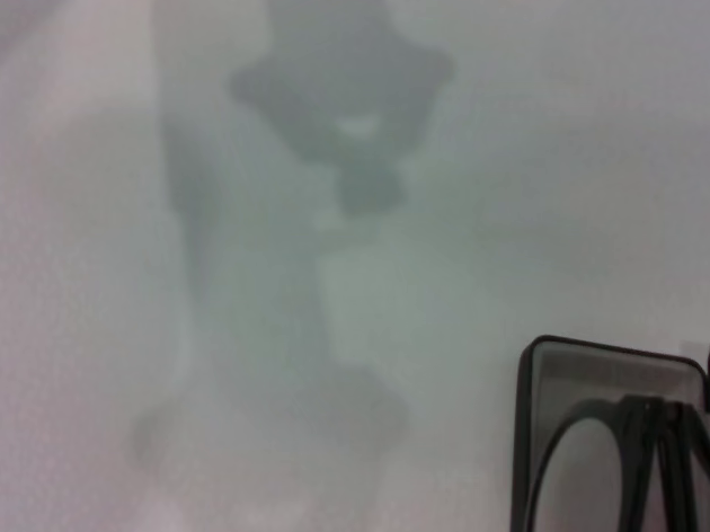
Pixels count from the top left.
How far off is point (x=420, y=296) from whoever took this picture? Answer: Around 27.6 cm.
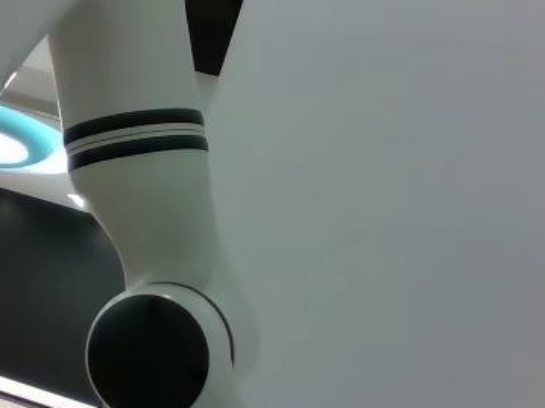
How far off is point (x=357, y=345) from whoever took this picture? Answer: Around 71.8 cm.
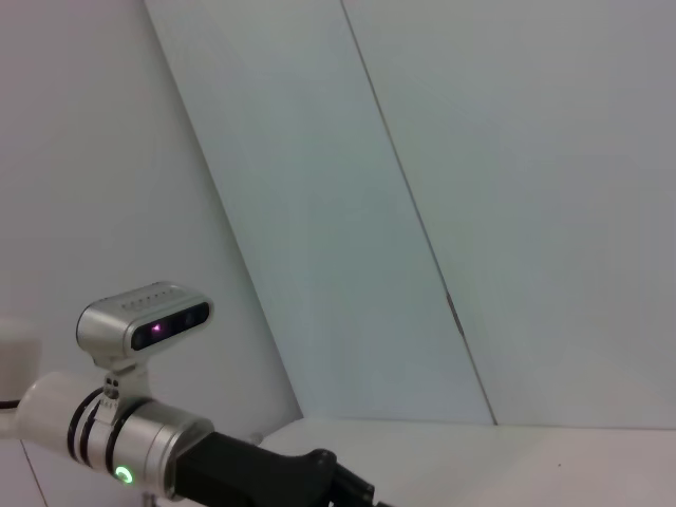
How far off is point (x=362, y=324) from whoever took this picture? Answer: Around 77.3 cm.
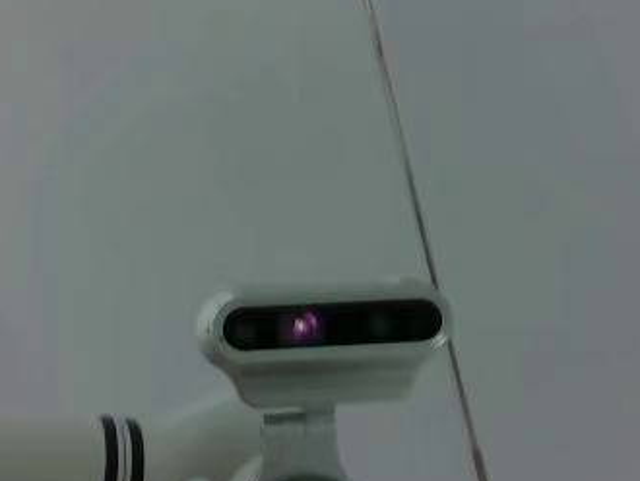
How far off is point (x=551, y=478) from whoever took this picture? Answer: Around 73.2 cm.
